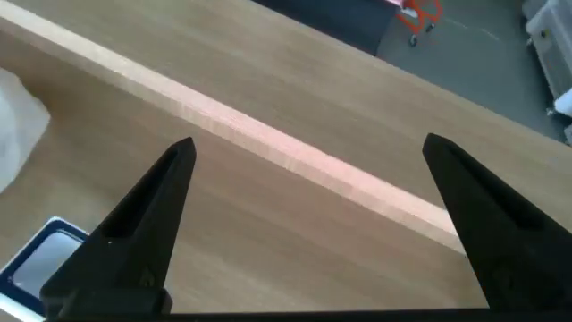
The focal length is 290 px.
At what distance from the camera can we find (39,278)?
33.4 centimetres

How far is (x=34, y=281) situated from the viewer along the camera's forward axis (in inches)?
13.07

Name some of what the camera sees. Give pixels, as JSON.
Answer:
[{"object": "scanner", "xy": [37, 263]}]

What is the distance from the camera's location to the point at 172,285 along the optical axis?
1.384ft
